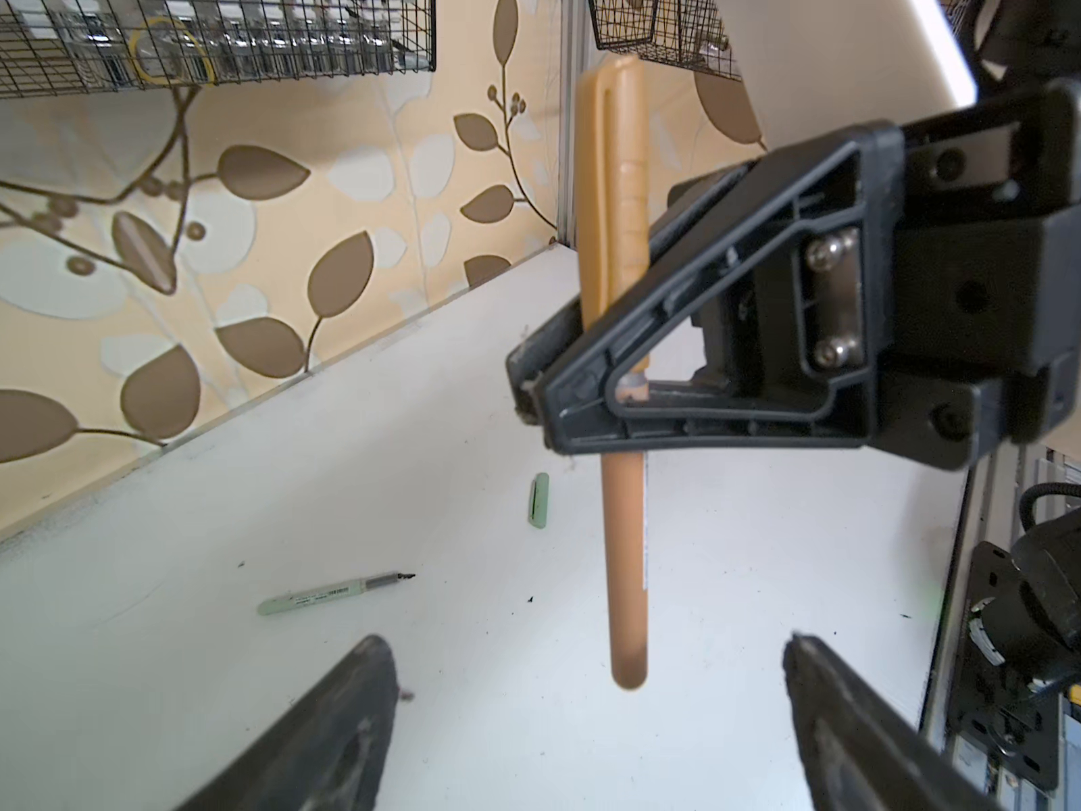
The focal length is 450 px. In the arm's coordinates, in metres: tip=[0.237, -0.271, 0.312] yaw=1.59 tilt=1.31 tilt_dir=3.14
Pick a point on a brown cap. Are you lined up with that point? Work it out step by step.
Brown cap: pixel (610, 176)
Spot straight below the gripper: below the image
Gap right in the image ≈ -0.002 m
Gap up in the image ≈ 0.055 m
Image right, in the arm's axes = (cos(yaw), sin(yaw)) = (cos(1.59), sin(1.59)) = (-0.019, 1.000)
Image up, in the arm's axes = (-sin(yaw), cos(yaw)) = (-1.000, -0.019)
Move = gap right × image right + gap up × image up = -0.002 × (-0.019, 1.000) + 0.055 × (-1.000, -0.019) = (-0.055, -0.003) m
New position = tip + move = (0.237, -0.271) + (-0.055, -0.003) = (0.182, -0.274) m
Length of the move = √((-0.055)² + (-0.003)²) = 0.055 m
Lined up (within 0.02 m)? 0.055 ≥ 0.02, so no
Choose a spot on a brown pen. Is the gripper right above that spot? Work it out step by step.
Brown pen: pixel (623, 561)
Spot straight below the gripper: below the image
Gap right in the image ≈ 0.007 m
Gap up in the image ≈ 0.021 m
Image right, in the arm's axes = (cos(yaw), sin(yaw)) = (cos(1.59), sin(1.59)) = (-0.019, 1.000)
Image up, in the arm's axes = (-sin(yaw), cos(yaw)) = (-1.000, -0.019)
Move = gap right × image right + gap up × image up = 0.007 × (-0.019, 1.000) + 0.021 × (-1.000, -0.019) = (-0.021, 0.007) m
New position = tip + move = (0.237, -0.271) + (-0.021, 0.007) = (0.216, -0.264) m
Length of the move = √((-0.021)² + 0.007²) = 0.022 m
Lined up (within 0.02 m)? 0.022 ≥ 0.02, so no
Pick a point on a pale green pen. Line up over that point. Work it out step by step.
Pale green pen: pixel (334, 593)
Spot straight below the gripper: below the image
Gap right in the image ≈ -0.202 m
Gap up in the image ≈ 0.154 m
Image right, in the arm's axes = (cos(yaw), sin(yaw)) = (cos(1.59), sin(1.59)) = (-0.019, 1.000)
Image up, in the arm's axes = (-sin(yaw), cos(yaw)) = (-1.000, -0.019)
Move = gap right × image right + gap up × image up = -0.202 × (-0.019, 1.000) + 0.154 × (-1.000, -0.019) = (-0.150, -0.205) m
New position = tip + move = (0.237, -0.271) + (-0.150, -0.205) = (0.087, -0.476) m
Length of the move = √((-0.150)² + (-0.205)²) = 0.254 m
Lined up to begin with (within 0.02 m)? 0.254 ≥ 0.02, so no
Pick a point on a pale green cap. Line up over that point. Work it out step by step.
Pale green cap: pixel (539, 500)
Spot straight below the gripper: below the image
Gap right in the image ≈ -0.033 m
Gap up in the image ≈ 0.248 m
Image right, in the arm's axes = (cos(yaw), sin(yaw)) = (cos(1.59), sin(1.59)) = (-0.019, 1.000)
Image up, in the arm's axes = (-sin(yaw), cos(yaw)) = (-1.000, -0.019)
Move = gap right × image right + gap up × image up = -0.033 × (-0.019, 1.000) + 0.248 × (-1.000, -0.019) = (-0.247, -0.038) m
New position = tip + move = (0.237, -0.271) + (-0.247, -0.038) = (-0.010, -0.309) m
Length of the move = √((-0.247)² + (-0.038)²) = 0.250 m
Lined up to begin with (within 0.02 m)? 0.250 ≥ 0.02, so no
